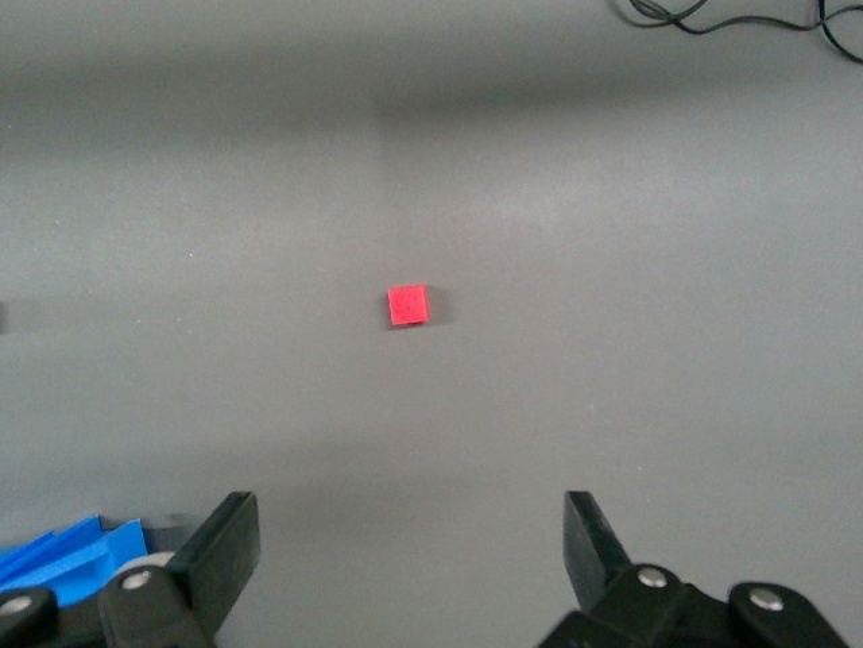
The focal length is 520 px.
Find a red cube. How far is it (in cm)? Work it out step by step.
Pixel: (409, 303)
Opposite edges: (406, 287), (410, 324)
Apparent size = √((410 − 406)² + (324 − 287)²) = 37 px
Physical size ≈ 3.8 cm
Depth = focal length × physical size / apparent size = 520 × 3.8 / 37 = 53.4 cm
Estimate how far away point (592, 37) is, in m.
0.528
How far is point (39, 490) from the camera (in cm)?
57.6
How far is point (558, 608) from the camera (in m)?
0.575
